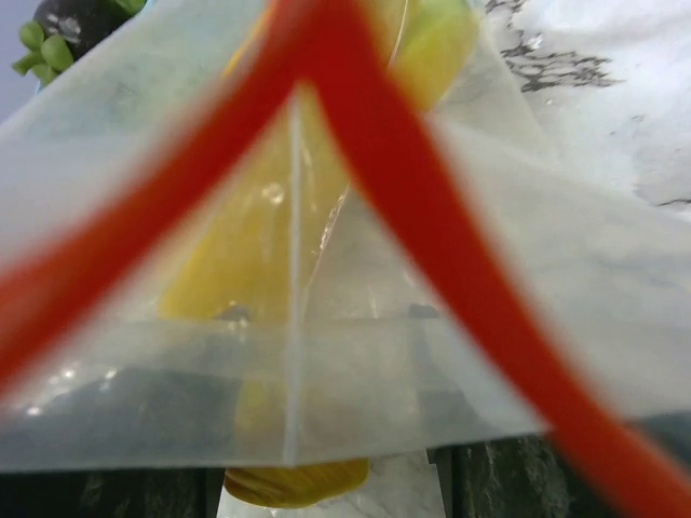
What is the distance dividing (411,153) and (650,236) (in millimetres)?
88

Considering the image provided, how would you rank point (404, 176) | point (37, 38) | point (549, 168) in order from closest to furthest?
1. point (549, 168)
2. point (404, 176)
3. point (37, 38)

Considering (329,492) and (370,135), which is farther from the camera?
(370,135)

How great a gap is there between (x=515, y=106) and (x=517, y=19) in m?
0.040

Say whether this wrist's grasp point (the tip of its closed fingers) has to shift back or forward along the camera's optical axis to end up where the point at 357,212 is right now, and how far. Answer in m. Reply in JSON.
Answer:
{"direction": "forward", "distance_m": 0.035}

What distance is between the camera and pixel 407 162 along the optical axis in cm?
17.3

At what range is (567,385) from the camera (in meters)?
0.123

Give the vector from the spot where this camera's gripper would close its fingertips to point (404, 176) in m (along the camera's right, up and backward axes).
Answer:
(0.030, 0.052, -0.023)

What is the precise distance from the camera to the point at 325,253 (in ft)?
0.607

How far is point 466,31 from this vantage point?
0.592 feet

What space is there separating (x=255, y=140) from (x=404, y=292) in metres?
0.094

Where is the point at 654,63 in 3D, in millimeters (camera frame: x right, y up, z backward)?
(97, 63, -133)

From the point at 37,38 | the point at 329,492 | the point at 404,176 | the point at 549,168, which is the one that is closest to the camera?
the point at 329,492

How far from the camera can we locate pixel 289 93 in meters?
0.192

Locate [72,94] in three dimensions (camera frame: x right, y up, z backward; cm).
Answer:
(-16.0, 9.7, -24.5)

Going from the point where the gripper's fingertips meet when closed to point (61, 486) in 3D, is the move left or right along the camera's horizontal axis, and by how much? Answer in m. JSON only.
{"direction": "left", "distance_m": 0.031}

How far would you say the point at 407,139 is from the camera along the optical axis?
0.176 meters

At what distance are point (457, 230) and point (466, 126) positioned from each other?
0.045m

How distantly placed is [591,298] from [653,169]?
0.042m

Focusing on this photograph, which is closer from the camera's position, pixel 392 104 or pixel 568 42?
pixel 568 42

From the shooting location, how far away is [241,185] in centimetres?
18.0

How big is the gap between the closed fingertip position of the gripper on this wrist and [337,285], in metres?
0.029

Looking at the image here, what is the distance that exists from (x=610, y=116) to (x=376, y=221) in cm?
9.0

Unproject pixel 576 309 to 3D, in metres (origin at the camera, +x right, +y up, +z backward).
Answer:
(0.069, -0.015, -0.128)

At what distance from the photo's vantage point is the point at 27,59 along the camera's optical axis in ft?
0.814

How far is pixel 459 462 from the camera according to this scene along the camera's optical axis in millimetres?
89

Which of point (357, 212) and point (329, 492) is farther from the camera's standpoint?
point (357, 212)
